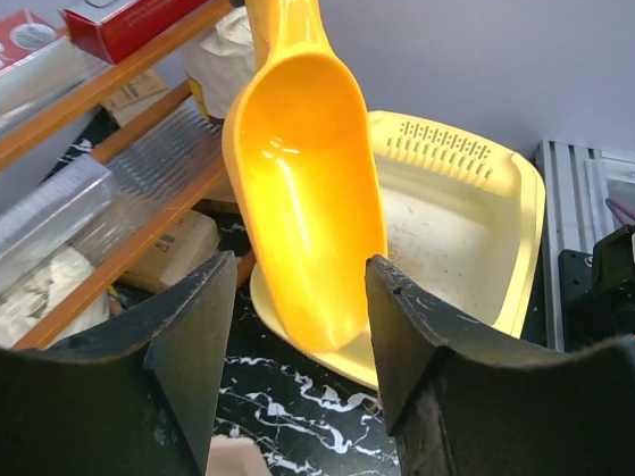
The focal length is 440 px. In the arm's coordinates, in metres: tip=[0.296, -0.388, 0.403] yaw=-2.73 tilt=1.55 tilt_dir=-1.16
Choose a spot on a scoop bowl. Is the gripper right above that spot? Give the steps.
Scoop bowl: pixel (302, 192)
Going straight down, the gripper lands at: (300, 313)
Offset right in the picture ≈ 0.001 m
Offset up in the picture ≈ 0.044 m
Picture right, in the arm's axes = (cos(yaw), sin(yaw)) = (cos(-2.73), sin(-2.73)) = (-0.916, -0.400)
Picture up, in the arm's axes = (-sin(yaw), cos(yaw)) = (0.400, -0.916)
Move = offset right × picture right + offset up × picture up = 0.001 × (-0.916, -0.400) + 0.044 × (0.400, -0.916) = (0.017, -0.041) m
Goal = tip + move = (0.296, -0.388) + (0.017, -0.041) = (0.313, -0.429) m
Distance to move = √(0.017² + (-0.041)²) = 0.044 m
Lined up (within 0.02 m)? 0.044 ≥ 0.02, so no
